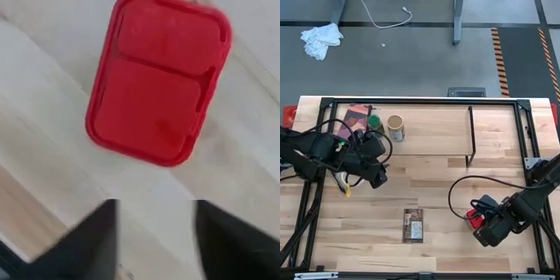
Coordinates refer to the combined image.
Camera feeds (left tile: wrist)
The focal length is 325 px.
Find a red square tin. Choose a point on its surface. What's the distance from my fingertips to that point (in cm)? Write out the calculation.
Where the fingertips would meet: pixel (160, 212), depth ≈ 10.9 cm
Red square tin: pixel (159, 76), depth ≈ 12.9 cm
Forward = object depth - fingertip depth = 12.9 - 10.9 = 2.0 cm
Right of the fingertips ≈ 0.2 cm
Down from the fingertips ≈ -5.1 cm
Straight-line distance = √(forward² + right² + down²) = √(2.0² + 0.2² + (-5.1)²) = 5.5 cm
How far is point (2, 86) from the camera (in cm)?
22.8
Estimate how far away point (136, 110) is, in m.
0.134
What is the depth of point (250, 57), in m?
0.198
